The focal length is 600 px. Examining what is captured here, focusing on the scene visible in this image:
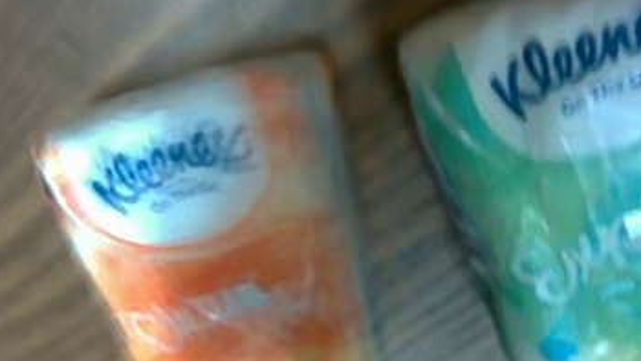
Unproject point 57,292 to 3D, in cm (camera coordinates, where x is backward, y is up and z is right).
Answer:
(-14.5, -2.8, -6.7)

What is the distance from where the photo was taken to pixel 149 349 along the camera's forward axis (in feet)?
0.387

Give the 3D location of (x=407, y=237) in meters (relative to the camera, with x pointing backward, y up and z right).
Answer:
(-0.133, -0.013, 0.019)

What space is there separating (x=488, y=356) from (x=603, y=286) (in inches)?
1.91

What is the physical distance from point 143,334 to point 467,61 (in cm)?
7.9

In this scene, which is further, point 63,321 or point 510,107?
point 63,321

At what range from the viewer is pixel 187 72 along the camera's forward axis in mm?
122

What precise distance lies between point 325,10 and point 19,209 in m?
0.085

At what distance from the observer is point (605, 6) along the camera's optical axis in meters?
0.088

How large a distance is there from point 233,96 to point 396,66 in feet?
0.127

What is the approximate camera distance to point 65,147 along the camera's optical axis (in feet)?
0.332

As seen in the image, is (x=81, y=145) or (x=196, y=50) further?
(x=196, y=50)

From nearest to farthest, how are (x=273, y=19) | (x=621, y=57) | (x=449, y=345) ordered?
(x=621, y=57) < (x=273, y=19) < (x=449, y=345)

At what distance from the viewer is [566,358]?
4.24 inches

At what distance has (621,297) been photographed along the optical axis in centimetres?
10.3

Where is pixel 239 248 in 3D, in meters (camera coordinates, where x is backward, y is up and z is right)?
(-0.103, -0.012, -0.014)

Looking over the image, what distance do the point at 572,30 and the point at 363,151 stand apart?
49 mm

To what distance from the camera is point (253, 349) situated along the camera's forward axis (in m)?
0.115

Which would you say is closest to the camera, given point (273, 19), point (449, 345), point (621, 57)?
point (621, 57)

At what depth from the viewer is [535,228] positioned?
9.9cm

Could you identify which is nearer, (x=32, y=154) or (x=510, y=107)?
(x=510, y=107)

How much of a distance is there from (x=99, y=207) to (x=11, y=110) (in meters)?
0.045

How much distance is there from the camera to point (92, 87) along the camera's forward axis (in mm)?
125
